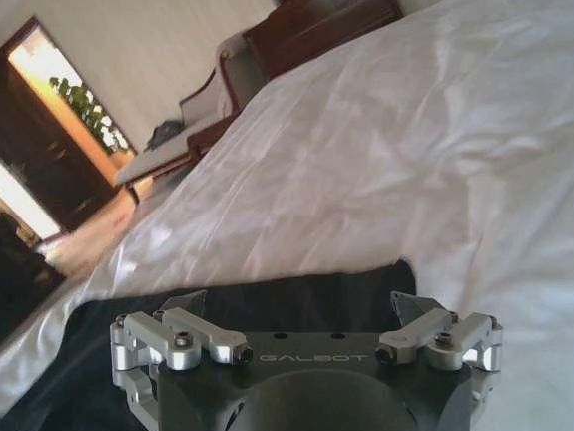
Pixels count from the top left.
Camera-to-spot at pixel (14,1) range? Answer in feet.

About 12.7 ft

camera to the spot at pixel (243,123) distance pls
Answer in feet.

About 4.4 ft

How far from the camera would you say the spot at pixel (291,127) is? Answer in feet.

About 3.0 ft

